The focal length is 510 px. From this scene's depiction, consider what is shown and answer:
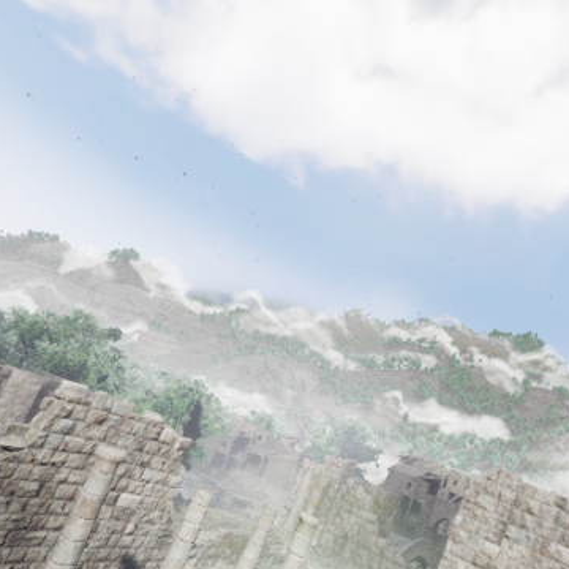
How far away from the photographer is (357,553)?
74.2 ft

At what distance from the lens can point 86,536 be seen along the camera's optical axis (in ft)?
36.8

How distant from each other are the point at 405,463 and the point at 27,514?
225 feet

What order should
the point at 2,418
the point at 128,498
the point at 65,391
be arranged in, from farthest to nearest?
1. the point at 2,418
2. the point at 128,498
3. the point at 65,391

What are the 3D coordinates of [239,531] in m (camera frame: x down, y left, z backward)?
(10.48, 1.83, -20.39)

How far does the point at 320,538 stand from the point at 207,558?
7.44m

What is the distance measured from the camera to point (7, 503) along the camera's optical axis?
1274 cm

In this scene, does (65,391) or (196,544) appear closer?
(65,391)

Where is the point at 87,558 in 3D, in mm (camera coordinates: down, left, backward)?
(7963, 5524, -14544)

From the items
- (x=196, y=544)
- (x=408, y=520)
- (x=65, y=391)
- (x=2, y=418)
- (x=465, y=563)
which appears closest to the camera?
(x=465, y=563)

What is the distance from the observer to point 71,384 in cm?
1416

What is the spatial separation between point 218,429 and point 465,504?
86.2 ft

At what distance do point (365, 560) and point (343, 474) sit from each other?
170 inches

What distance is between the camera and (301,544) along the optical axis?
38.4 ft

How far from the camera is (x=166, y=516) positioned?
1656 cm

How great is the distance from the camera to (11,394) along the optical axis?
24.7m

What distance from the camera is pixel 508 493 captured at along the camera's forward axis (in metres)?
11.9

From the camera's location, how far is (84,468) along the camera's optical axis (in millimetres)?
14175

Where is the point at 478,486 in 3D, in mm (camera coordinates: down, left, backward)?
(5500, -5249, -12351)

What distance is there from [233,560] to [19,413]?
12312 millimetres

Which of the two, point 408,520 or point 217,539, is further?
point 408,520

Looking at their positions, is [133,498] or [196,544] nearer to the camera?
[133,498]

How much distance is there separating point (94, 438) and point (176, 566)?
4.13 metres
